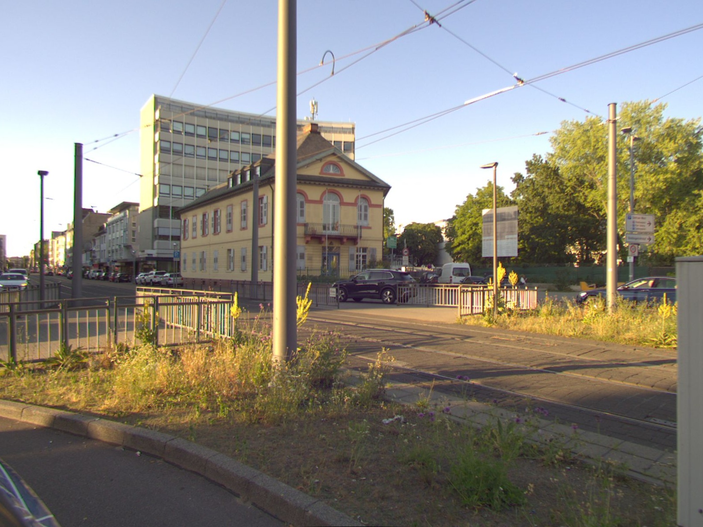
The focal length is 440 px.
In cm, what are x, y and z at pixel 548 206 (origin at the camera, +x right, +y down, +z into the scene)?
(2563, -717, 5672)

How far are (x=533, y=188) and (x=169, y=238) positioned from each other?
5451cm

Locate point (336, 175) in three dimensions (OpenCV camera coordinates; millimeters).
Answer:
(-1272, -7264, 37105)

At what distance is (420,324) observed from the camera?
1254 centimetres

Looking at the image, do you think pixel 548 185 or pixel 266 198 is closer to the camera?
pixel 266 198

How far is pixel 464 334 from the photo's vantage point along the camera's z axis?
417 inches

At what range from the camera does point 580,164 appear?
51.5 metres

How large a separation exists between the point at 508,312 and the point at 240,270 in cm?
3033

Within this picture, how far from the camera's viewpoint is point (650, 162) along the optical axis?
55.3 metres

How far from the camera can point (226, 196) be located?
42326 millimetres

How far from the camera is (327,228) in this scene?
42.3 metres

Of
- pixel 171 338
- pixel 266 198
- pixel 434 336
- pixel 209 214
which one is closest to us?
pixel 171 338

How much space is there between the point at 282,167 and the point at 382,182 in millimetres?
33407

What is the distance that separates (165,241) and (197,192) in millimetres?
9595

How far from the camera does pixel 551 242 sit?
54466 millimetres

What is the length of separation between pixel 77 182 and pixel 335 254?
21.6 metres

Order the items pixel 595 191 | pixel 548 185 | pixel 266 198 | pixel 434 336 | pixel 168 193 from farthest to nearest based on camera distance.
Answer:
pixel 168 193, pixel 548 185, pixel 595 191, pixel 266 198, pixel 434 336

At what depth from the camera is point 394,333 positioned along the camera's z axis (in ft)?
36.1

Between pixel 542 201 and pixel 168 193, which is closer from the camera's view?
pixel 542 201

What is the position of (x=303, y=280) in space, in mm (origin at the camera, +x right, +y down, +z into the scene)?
(-3503, 1214, 32230)

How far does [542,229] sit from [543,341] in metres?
52.5

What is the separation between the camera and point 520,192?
60.0 m

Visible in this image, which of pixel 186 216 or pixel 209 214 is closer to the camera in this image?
pixel 209 214
